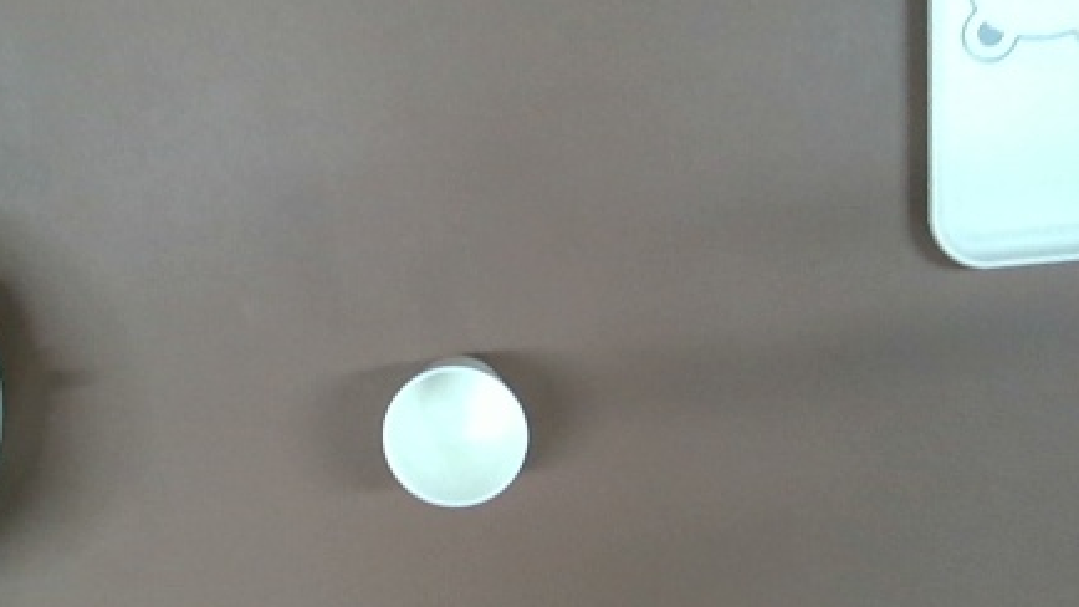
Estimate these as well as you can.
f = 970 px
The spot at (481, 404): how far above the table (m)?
approx. 0.088m

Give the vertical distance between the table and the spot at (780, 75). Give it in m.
approx. 0.000m

